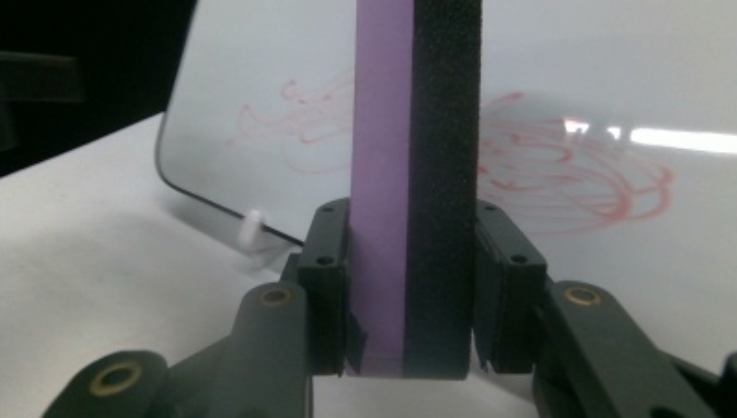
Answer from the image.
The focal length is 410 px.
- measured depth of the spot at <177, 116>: 28.9 centimetres.
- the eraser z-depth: 7.3 centimetres.
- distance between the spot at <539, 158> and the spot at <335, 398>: 12.9 centimetres.
